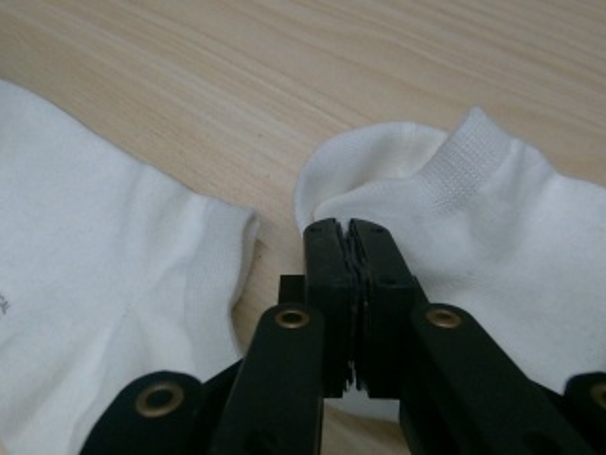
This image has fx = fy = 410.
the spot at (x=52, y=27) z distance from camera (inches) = 7.2
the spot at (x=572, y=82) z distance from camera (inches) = 6.2
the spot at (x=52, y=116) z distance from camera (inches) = 6.2
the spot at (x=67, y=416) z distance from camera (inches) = 3.6
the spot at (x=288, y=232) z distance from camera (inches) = 5.0
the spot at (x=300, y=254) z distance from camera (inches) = 4.9
